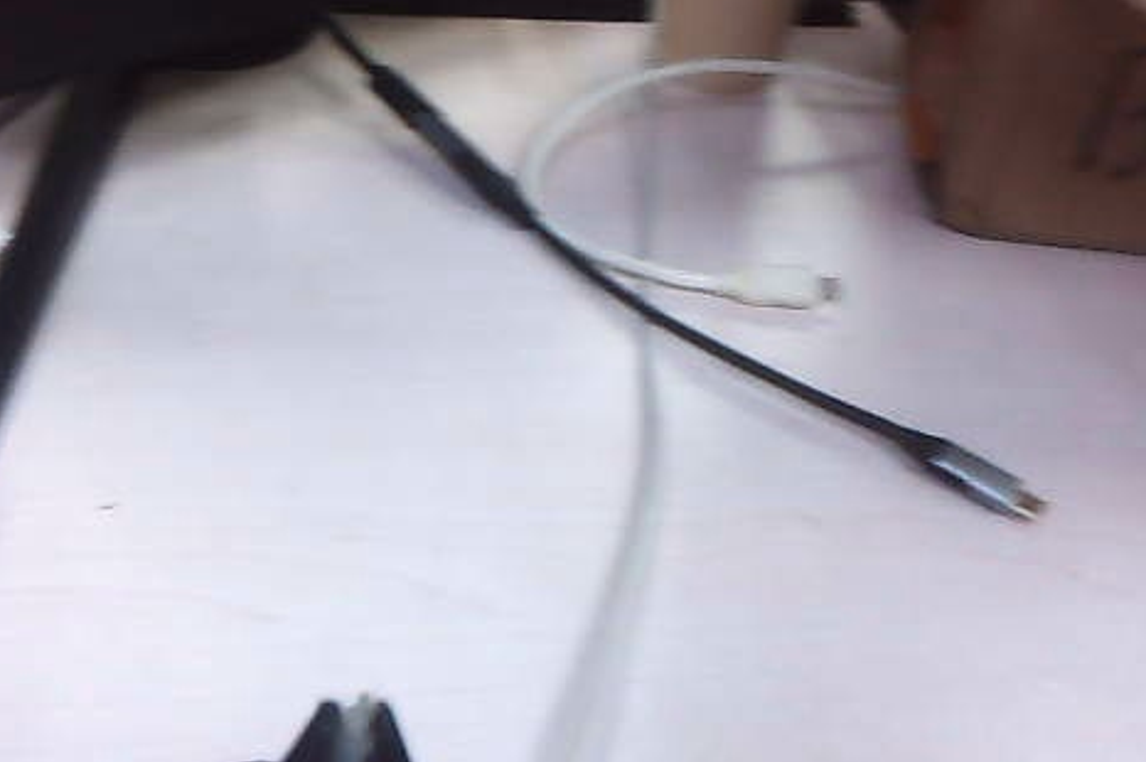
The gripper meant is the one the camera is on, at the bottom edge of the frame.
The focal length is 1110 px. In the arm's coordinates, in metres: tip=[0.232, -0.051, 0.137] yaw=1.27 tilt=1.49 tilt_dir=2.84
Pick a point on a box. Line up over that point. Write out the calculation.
Box: pixel (1088, 119)
Going straight down, the gripper lands: below the picture
Gap right in the picture ≈ 0.207 m
Gap up in the picture ≈ 0.271 m
Picture right, in the arm's axes = (cos(yaw), sin(yaw)) = (cos(1.27), sin(1.27)) = (0.296, 0.955)
Picture up, in the arm's axes = (-sin(yaw), cos(yaw)) = (-0.955, 0.296)
Move = gap right × picture right + gap up × picture up = 0.207 × (0.296, 0.955) + 0.271 × (-0.955, 0.296) = (-0.198, 0.278) m
Target = tip + move = (0.232, -0.051) + (-0.198, 0.278) = (0.034, 0.227) m
Length of the move = √((-0.198)² + 0.278²) = 0.341 m
Already lined up (within 0.02 m)? 0.341 ≥ 0.02, so no
